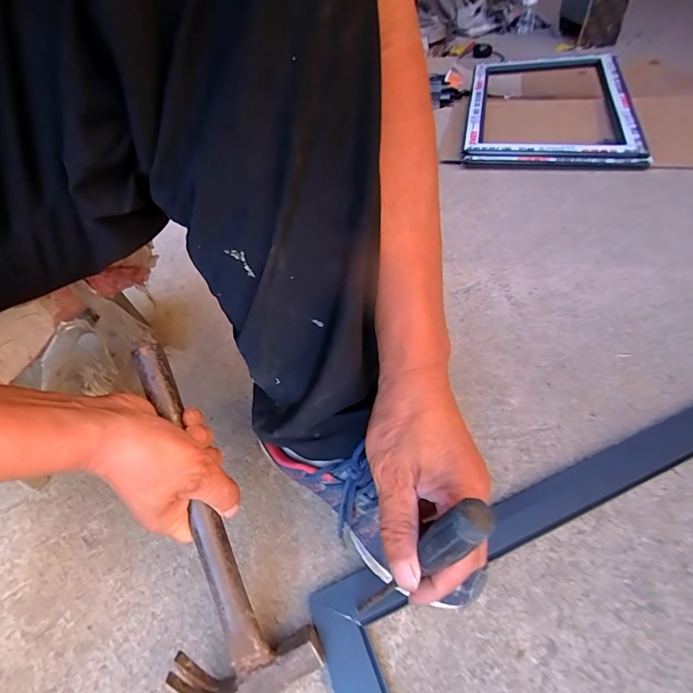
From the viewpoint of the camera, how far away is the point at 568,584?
36.2cm

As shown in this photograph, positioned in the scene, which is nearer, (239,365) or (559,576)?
(559,576)

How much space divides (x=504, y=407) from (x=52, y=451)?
445mm

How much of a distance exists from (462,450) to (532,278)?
0.446 m

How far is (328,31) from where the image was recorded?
15.1 centimetres

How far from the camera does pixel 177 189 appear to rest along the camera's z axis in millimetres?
189

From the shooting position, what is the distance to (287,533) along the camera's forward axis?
416mm

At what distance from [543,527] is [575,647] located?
9.4 cm

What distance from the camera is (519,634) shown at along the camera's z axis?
34.2cm

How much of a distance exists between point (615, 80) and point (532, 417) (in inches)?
33.71

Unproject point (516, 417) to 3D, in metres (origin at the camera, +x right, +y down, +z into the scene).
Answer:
(0.203, 0.085, 0.474)

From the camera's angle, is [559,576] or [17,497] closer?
[559,576]

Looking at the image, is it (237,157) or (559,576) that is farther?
(559,576)

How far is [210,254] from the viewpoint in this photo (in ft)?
0.720

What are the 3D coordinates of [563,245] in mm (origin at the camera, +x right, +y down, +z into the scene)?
(356, -166, 649)

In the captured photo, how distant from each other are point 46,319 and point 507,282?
60.3cm

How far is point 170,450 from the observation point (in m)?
0.288

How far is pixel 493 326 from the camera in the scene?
0.560m

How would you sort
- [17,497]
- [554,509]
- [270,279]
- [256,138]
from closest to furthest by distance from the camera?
[256,138]
[270,279]
[554,509]
[17,497]

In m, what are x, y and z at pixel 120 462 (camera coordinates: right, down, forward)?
(-0.157, 0.081, 0.274)

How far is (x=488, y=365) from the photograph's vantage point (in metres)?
0.525

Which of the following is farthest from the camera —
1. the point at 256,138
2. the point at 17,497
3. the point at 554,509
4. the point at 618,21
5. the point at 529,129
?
the point at 618,21

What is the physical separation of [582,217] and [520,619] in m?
0.608
